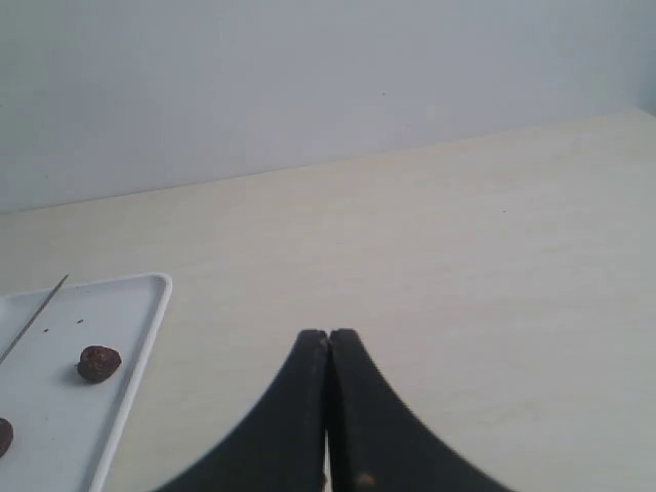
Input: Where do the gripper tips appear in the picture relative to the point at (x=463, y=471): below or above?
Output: above
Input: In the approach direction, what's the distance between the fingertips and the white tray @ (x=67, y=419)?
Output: about 19 centimeters
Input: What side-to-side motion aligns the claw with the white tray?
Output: left: 18 centimeters
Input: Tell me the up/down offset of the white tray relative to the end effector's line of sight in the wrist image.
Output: down: 18 centimeters
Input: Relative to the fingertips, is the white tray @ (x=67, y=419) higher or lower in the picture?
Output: lower
